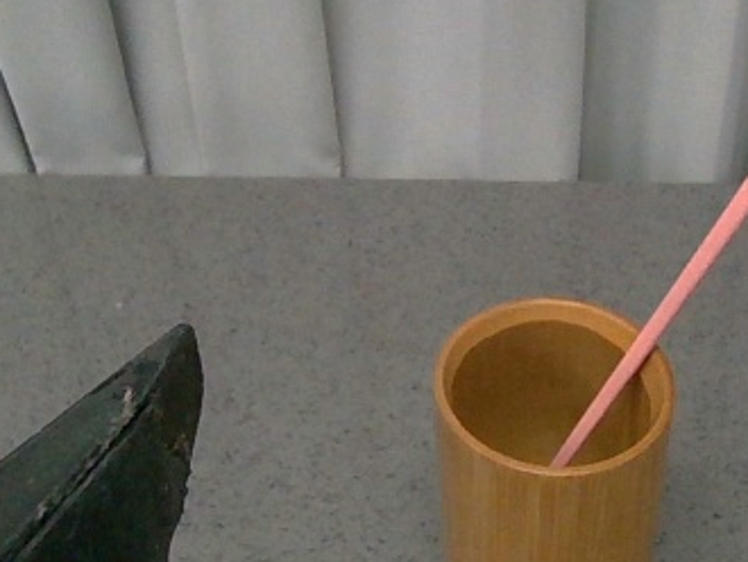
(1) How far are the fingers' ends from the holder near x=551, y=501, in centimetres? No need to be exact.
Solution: 21 cm.
